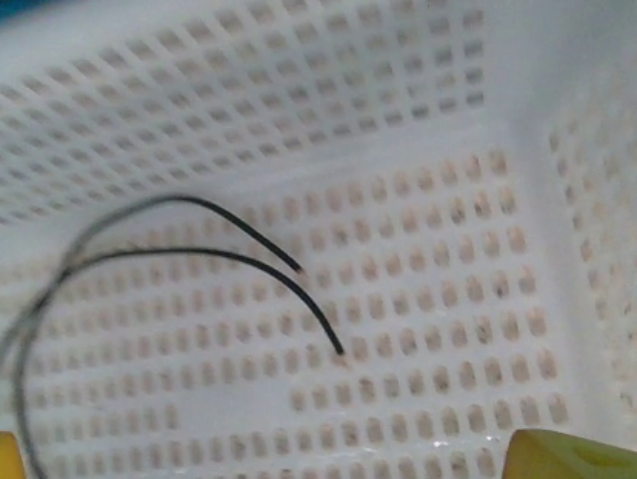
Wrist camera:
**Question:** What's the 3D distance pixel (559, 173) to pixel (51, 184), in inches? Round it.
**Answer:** 8 inches

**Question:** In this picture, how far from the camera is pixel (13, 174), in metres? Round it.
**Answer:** 0.25 metres

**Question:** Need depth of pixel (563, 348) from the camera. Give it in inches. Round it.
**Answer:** 9 inches

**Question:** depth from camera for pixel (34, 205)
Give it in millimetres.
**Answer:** 269 millimetres

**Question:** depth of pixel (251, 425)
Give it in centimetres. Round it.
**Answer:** 25 centimetres

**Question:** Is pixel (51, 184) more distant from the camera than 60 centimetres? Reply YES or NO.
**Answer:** NO

